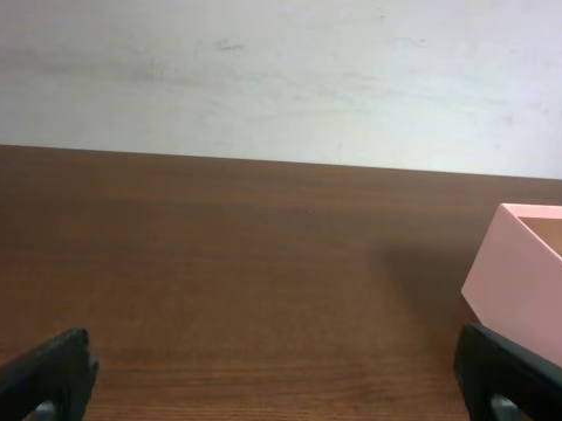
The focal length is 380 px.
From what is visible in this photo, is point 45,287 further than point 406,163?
No

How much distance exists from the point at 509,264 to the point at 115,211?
41.3 centimetres

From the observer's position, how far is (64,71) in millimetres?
534

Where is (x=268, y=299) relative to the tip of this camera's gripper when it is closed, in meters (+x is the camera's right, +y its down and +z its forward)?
(-0.010, 0.047, 0.250)

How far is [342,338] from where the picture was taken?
1.035ft

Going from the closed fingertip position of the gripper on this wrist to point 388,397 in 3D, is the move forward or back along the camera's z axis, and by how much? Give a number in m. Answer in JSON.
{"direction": "forward", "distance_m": 0.178}

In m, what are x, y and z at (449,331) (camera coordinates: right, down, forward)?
(0.147, 0.106, 0.332)

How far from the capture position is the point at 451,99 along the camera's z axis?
0.586 m

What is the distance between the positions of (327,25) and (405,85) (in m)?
0.149

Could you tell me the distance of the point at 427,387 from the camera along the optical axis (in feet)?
0.927

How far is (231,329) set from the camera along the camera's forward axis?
314mm

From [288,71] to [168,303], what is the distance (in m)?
0.376

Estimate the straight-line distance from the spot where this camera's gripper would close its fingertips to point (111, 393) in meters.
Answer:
0.217

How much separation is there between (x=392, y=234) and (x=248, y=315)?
0.717 feet

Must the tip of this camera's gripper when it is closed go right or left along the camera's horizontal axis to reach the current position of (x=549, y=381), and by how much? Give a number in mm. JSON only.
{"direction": "right", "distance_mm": 48}

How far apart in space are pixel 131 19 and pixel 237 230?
1.074 ft

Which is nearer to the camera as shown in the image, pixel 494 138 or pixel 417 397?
pixel 417 397

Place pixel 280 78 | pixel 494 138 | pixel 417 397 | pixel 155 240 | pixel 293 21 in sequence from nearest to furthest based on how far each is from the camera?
1. pixel 417 397
2. pixel 155 240
3. pixel 293 21
4. pixel 280 78
5. pixel 494 138

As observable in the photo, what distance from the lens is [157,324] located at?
1.019 ft

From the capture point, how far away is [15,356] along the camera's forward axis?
0.901ft

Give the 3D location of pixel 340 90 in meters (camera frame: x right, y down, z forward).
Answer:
(0.089, -0.180, 0.570)

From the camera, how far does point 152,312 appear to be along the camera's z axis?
321 mm

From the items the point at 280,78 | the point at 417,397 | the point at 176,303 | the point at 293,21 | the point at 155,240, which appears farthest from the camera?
the point at 280,78

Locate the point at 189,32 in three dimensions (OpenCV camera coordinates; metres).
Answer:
(-0.126, -0.245, 0.520)

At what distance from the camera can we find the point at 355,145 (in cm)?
61.2

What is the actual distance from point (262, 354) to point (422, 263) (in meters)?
0.213
